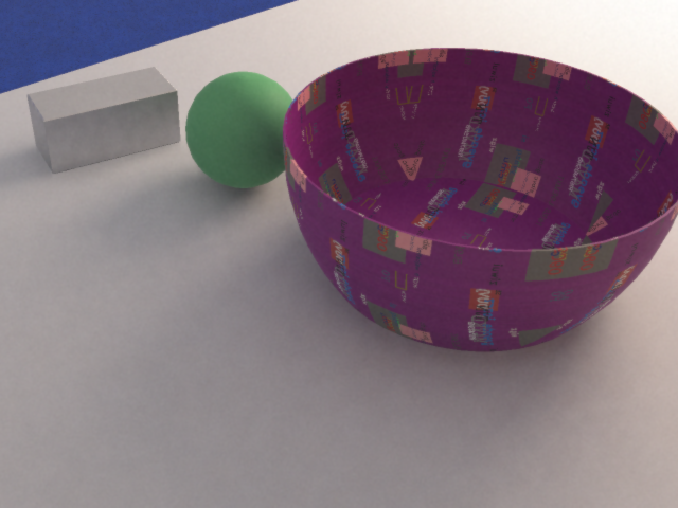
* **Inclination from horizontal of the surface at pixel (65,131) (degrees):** 90
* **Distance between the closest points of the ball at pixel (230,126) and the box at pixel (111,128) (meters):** 0.03
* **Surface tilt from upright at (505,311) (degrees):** 15
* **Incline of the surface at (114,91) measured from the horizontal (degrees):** 0
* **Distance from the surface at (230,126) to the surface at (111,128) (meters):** 0.09
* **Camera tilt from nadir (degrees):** 52
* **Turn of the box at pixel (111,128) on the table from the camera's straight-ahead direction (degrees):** 57
